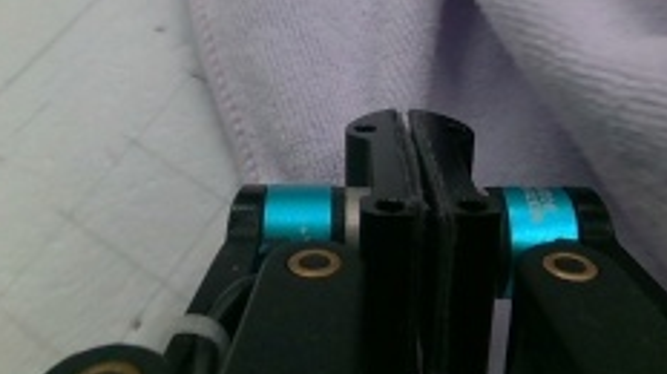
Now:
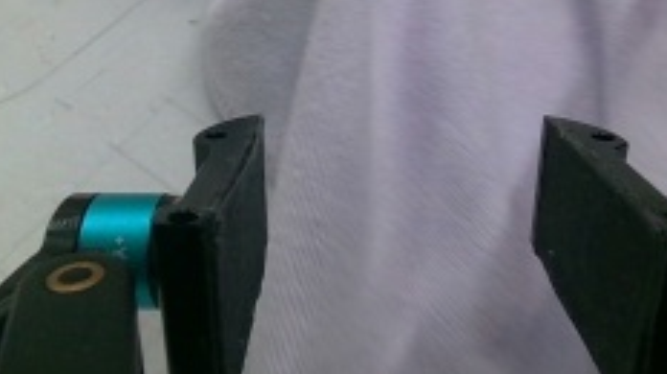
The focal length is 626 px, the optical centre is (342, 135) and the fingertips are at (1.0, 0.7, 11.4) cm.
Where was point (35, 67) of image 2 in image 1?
out of view
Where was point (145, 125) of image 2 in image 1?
[103, 179]
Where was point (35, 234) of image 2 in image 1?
out of view
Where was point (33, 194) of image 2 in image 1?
out of view
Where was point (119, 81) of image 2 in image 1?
[66, 120]
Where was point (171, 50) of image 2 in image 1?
[133, 70]
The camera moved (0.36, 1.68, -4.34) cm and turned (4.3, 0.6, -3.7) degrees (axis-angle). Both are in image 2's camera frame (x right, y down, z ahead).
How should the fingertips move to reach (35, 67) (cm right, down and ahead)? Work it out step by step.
Same point in image 1: out of view, so can't triangulate
Depth ≈ 16.9 cm
Right of the camera = (x − centre x) × depth / focal length = (35 − 342) × 16.9 / 626 = -8.3 cm
Down from the camera = (y − centre y) × depth / focal length = (67 − 135) × 16.9 / 626 = -1.8 cm
From the fingertips = (right, down, depth) − fingertips = (-8.3, -1.8, 16.9) − (1.0, 0.7, 11.4) = (-9.3, -2.5, 5.5) cm
Between the fingers? no
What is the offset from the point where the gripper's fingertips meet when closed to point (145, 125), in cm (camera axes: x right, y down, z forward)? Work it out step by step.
Same point in image 1: (103, 179)
Lens distortion: small
Without the rotation = (103, 179) rotated by (-4.3, -0.6, 3.7) degrees = (90, 211)
Shift in y = 211 − 125 = 86 px
Pixels from centre = 211 − 135 = 76 px
Depth = (focal length × move down − pixels from centre × move ahead) / shift = (626 × 1.68 − 76 × (-4.34)) / 86 = (1051.68 − (-329.84)) / 86 = 1381.52 / 86 = 16.1 cm
Right of the camera = (x − centre x) × depth / focal length = (145 − 342) × 16.1 / 626 = -5.1 cm
Down from the camera = (y − centre y) × depth / focal length = (125 − 135) × 16.1 / 626 = -0.3 cm
From the fingertips = (right, down, depth) − fingertips = (-5.1, -0.3, 16.1) − (1.0, 0.7, 11.4) = (-6.1, -1.0, 4.7) cm
Between the fingers? no
